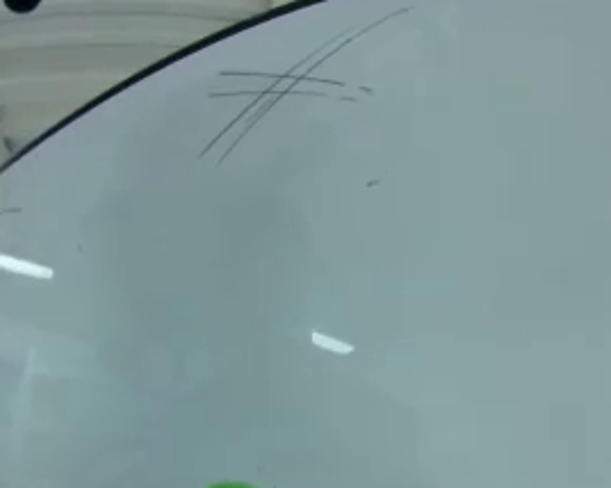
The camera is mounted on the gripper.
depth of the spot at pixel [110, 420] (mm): 166
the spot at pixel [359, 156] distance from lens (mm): 221
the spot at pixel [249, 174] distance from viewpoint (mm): 240
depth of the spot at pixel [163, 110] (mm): 332
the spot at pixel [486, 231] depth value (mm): 173
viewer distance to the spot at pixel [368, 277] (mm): 176
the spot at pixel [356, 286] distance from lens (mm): 175
